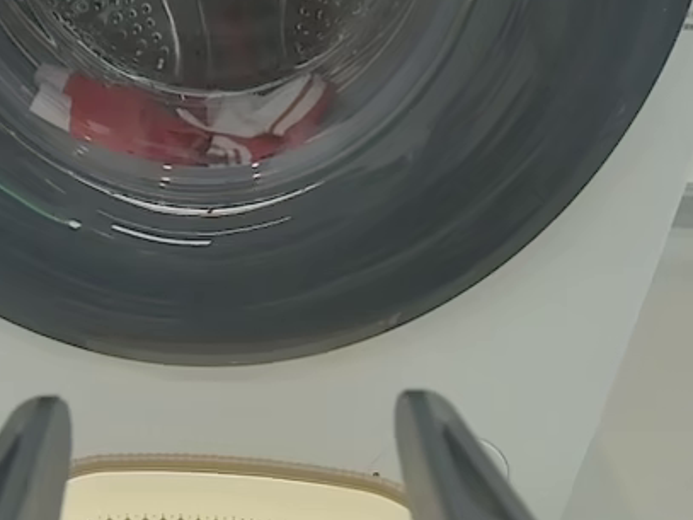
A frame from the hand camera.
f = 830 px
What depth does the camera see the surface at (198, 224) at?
Depth: 46.5 cm.
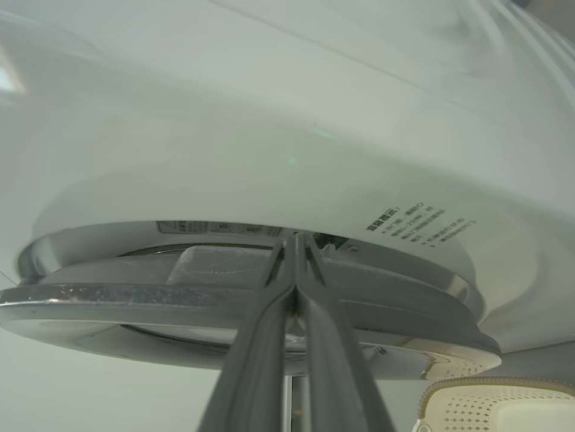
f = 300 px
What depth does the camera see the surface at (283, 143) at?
Depth: 12.7 cm.
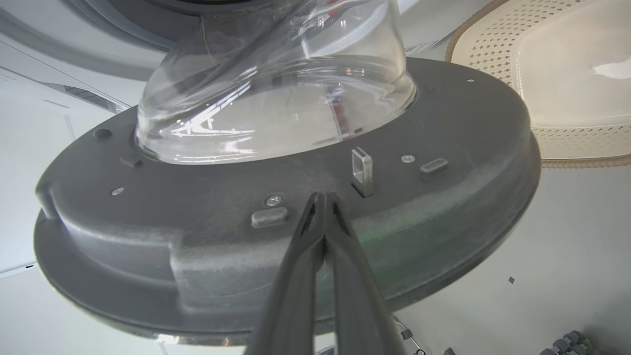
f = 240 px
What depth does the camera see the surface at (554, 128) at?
Depth: 38.2 cm.
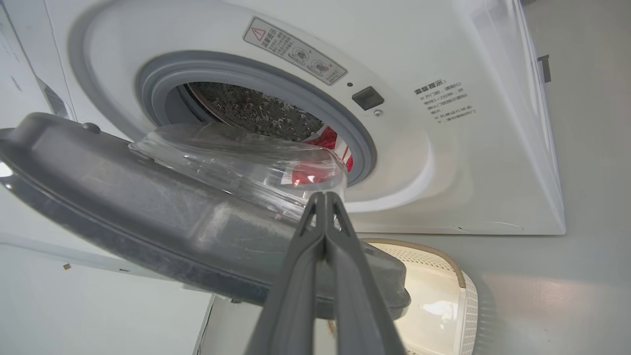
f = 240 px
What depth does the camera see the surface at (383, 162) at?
Depth: 31.5 cm.
